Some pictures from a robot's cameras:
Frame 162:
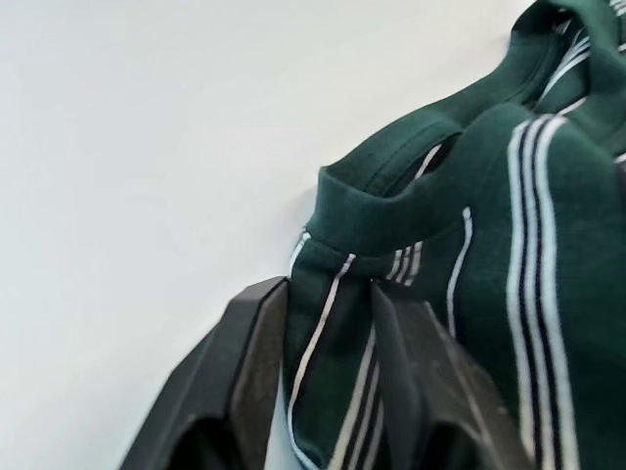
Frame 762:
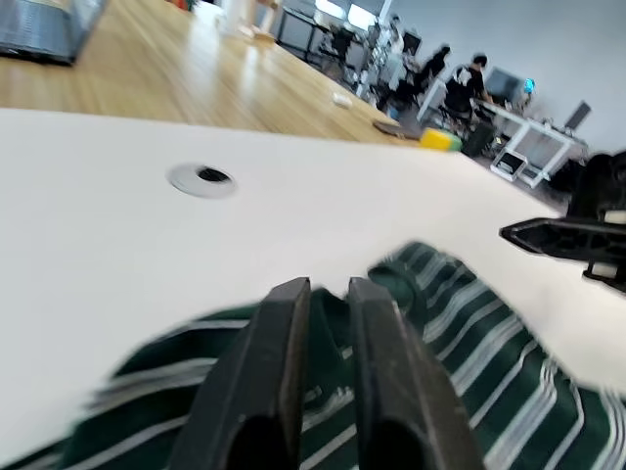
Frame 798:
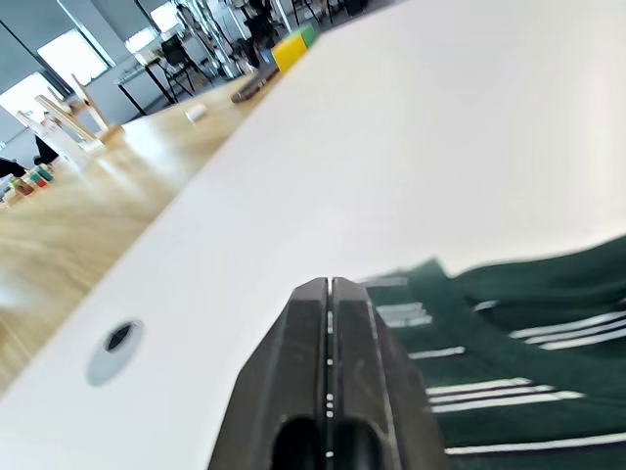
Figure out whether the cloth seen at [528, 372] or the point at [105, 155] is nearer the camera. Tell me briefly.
The cloth seen at [528, 372].
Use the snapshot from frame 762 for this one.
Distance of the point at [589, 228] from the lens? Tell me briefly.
About 19.0 cm from the camera.
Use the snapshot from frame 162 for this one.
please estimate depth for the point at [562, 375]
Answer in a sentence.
It's about 6.7 cm away.
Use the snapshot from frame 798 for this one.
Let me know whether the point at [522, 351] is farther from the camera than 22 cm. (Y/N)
N
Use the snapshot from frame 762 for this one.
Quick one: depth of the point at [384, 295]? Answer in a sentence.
The depth is 8.1 cm.
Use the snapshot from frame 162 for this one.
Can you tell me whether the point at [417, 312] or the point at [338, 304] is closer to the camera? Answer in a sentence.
That's the point at [417, 312].
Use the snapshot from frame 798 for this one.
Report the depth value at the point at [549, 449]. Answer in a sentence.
The camera is 10.2 cm from the point at [549, 449].
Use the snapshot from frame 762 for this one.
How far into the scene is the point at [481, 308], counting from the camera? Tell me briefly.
Looks like 23.3 cm.
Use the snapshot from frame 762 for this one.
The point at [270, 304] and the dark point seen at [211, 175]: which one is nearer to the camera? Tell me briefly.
The point at [270, 304], by the look of it.
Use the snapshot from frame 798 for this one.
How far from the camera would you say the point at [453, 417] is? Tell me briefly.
Estimated at 12.0 cm.
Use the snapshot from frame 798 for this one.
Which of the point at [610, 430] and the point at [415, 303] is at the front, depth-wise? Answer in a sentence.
The closer one is the point at [610, 430].
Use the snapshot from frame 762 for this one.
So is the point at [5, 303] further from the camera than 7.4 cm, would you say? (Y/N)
Y
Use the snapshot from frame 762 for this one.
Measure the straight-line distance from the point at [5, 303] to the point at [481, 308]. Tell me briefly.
Straight line: 30.0 cm.
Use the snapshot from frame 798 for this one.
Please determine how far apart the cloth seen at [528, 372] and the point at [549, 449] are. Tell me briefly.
2.7 cm
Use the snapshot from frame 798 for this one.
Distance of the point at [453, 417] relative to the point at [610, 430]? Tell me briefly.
About 5.1 cm apart.
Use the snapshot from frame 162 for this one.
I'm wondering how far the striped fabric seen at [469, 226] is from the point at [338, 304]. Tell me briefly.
Just about 4.8 cm.
